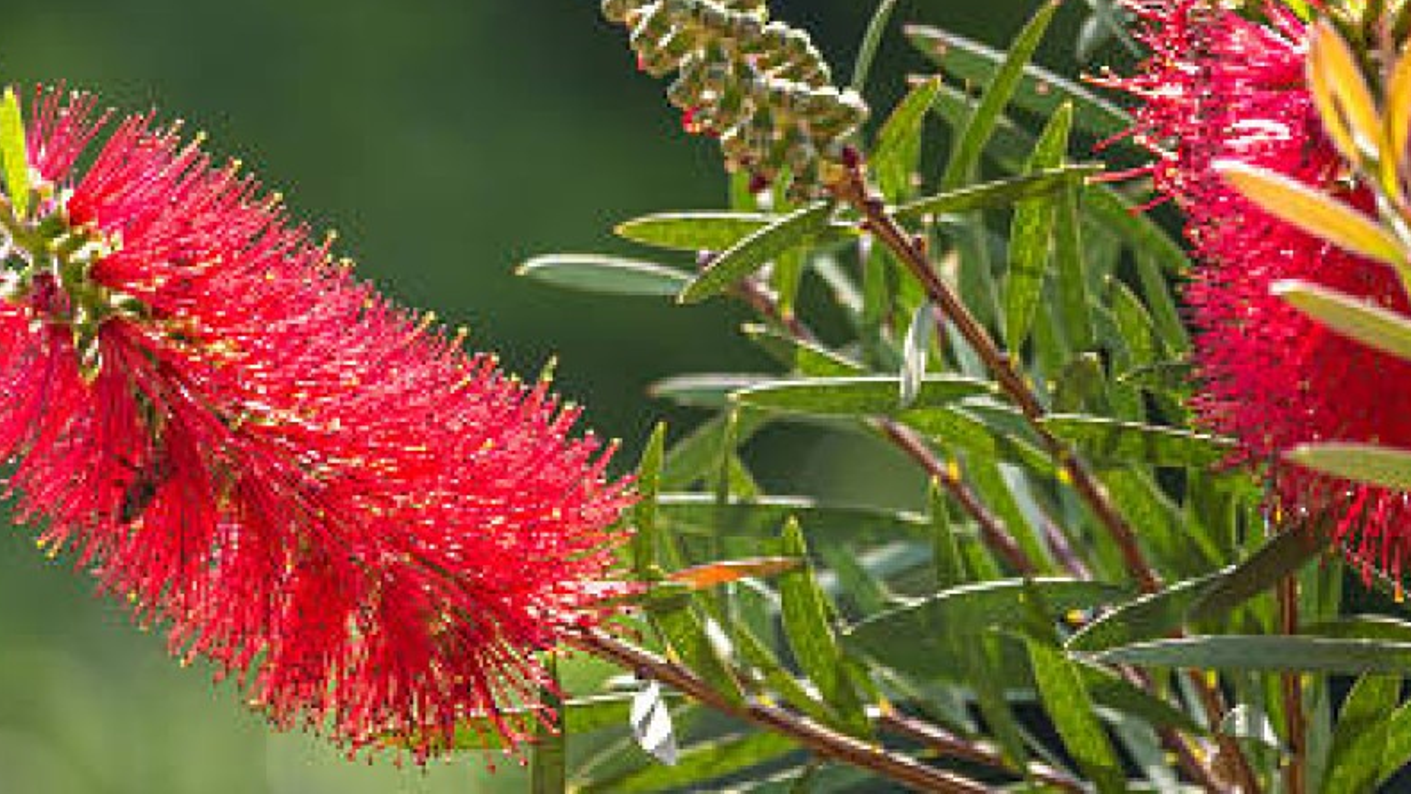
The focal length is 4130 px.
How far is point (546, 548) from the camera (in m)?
0.65
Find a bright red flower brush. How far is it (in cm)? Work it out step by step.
Pixel: (274, 444)
Edge pixels: (29, 265), (540, 669)
Span in pixels = sqrt((540 - 29)**2 + (669 - 265)**2) = 651 px
Real span ~ 10.0 cm
Depth = focal length * real span / span in pixels = 4130 * 10.0 / 651 = 63.4 cm
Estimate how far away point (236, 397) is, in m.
0.61
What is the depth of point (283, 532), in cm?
62.2
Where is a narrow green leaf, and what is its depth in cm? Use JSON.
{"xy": [1301, 655], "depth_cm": 57.1}
